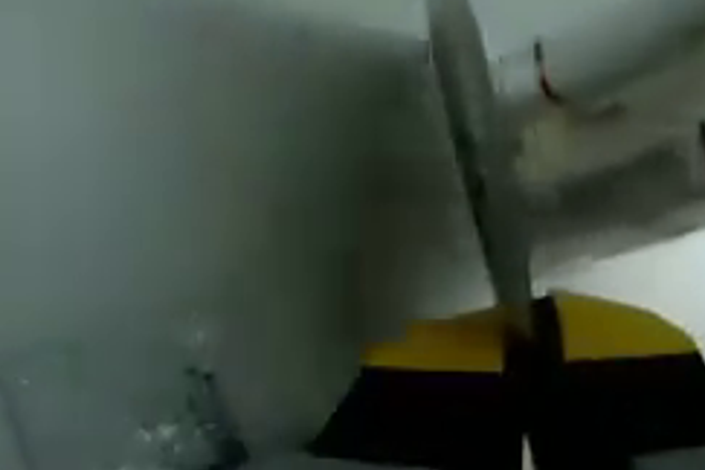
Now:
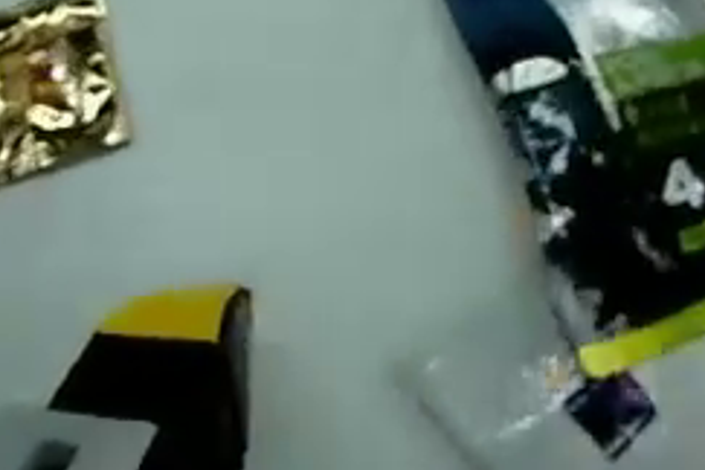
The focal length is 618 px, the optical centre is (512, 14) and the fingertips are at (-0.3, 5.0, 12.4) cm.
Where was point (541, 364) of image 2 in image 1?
[156, 431]
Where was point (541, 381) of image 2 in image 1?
[153, 449]
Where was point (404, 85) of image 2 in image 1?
[127, 26]
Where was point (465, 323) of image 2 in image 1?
[81, 343]
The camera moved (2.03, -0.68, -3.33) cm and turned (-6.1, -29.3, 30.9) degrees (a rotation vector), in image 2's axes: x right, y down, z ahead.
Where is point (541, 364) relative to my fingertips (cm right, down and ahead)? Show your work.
In image 1: (156, 431)
Lens distortion: too large to triangulate
Depth ~ 14.3 cm
Right of the camera ~ 0.8 cm
Down from the camera ~ 9.2 cm
From the fingertips = (right, down, depth) - fingertips = (0.8, 9.2, 14.3) - (-0.3, 5.0, 12.4) = (1.1, 4.2, 1.9) cm
Would the fingertips close on that exact spot? no
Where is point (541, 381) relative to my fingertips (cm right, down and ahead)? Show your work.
In image 1: (153, 449)
Lens distortion: too large to triangulate
Depth ~ 14.0 cm
Right of the camera ~ 0.7 cm
Down from the camera ~ 9.5 cm
From the fingertips = (right, down, depth) - fingertips = (0.7, 9.5, 14.0) - (-0.3, 5.0, 12.4) = (1.0, 4.5, 1.6) cm
Would the fingertips close on that exact spot? no
